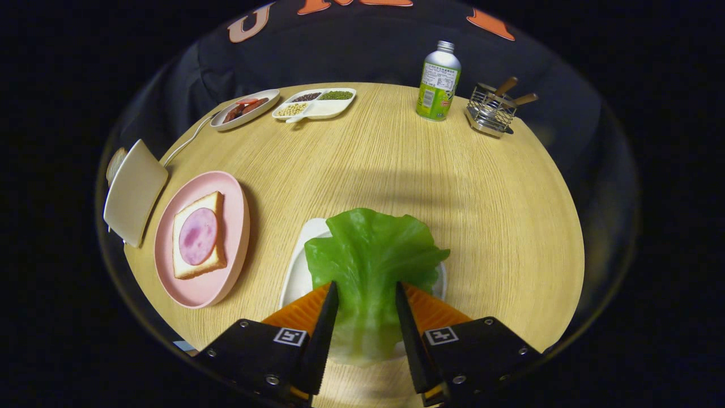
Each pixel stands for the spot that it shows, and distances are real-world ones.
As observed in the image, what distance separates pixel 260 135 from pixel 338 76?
430 mm

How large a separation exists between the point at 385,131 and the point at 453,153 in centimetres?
11.4

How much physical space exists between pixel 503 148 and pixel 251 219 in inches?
16.63

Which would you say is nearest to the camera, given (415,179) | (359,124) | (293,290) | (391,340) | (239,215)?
(391,340)

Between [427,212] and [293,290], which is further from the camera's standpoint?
[427,212]

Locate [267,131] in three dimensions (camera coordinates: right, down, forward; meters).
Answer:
(-0.196, -0.178, 0.292)

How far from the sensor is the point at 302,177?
8.98 inches

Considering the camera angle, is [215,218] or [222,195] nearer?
[215,218]

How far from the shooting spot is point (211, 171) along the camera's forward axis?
0.623ft

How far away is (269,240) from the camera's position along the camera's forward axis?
0.183m

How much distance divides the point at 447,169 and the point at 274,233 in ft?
0.766

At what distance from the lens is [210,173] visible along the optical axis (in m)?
0.190

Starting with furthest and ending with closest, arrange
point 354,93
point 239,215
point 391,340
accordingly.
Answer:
point 354,93, point 239,215, point 391,340

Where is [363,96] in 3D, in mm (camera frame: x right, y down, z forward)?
(-10, -310, 356)

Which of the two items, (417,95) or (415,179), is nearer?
(415,179)

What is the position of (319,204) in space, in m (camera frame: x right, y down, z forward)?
(-0.056, -0.010, 0.207)

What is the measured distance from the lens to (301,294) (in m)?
0.149

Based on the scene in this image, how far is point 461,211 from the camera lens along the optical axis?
198mm

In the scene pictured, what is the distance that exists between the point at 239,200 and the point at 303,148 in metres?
0.133

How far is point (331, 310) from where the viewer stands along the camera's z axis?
106 millimetres

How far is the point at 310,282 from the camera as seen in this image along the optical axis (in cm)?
15.6

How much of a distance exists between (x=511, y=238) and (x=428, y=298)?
0.512 feet

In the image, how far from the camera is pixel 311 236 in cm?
17.7
